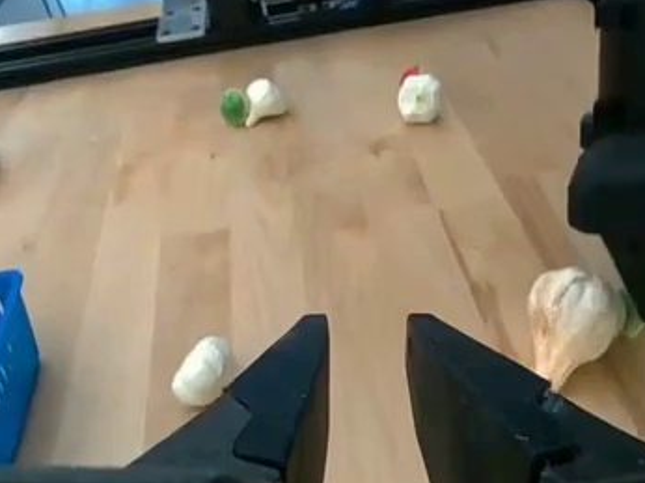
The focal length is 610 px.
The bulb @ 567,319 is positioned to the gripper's right.
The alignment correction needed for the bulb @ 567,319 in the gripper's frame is 4.3 inches to the right and 2.9 inches down.
